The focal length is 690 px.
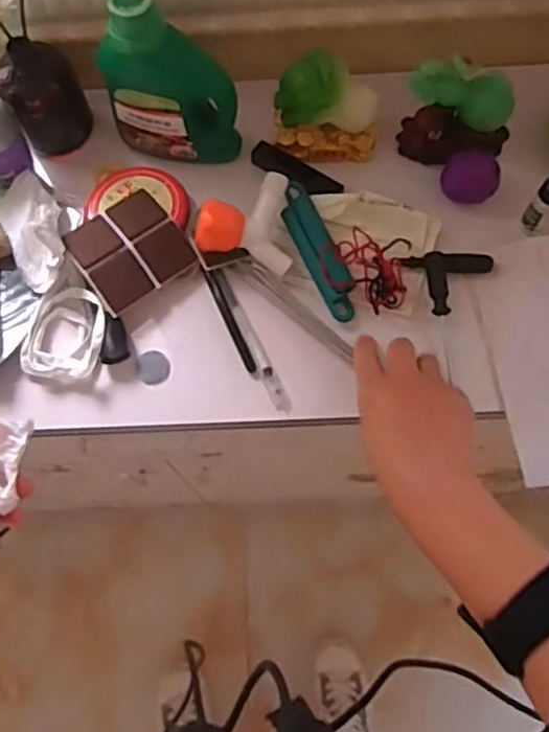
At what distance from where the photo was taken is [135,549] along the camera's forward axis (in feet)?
4.791

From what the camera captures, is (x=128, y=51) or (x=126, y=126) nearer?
(x=128, y=51)

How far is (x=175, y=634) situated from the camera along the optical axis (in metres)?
1.424

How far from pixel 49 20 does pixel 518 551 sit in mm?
534

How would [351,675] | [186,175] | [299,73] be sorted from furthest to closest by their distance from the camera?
[351,675] > [186,175] > [299,73]

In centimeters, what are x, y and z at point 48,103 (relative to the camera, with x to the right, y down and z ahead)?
(-19.4, -22.7, 55.0)

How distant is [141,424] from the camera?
54.3cm

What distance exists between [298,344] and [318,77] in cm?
21.7

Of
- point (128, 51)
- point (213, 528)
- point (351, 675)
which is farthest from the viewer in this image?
point (213, 528)

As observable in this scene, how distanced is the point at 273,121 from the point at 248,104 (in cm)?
2.8

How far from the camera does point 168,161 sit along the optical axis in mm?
601

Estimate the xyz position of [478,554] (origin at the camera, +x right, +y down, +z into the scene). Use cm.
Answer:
(11.5, 10.2, 42.4)

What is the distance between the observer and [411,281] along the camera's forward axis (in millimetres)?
571

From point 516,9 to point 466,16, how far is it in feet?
0.143

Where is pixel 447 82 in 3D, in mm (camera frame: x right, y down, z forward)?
(140, -232, 529)

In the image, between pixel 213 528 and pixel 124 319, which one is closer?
pixel 124 319

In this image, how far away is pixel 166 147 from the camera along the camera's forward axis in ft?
1.911

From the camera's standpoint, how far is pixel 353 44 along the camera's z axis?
22.92 inches

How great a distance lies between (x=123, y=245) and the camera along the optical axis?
1.816 ft

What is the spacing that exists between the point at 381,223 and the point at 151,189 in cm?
20.1

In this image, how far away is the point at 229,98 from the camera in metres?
0.538

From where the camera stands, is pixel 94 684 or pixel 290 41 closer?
pixel 290 41

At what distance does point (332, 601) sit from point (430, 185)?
0.983 meters
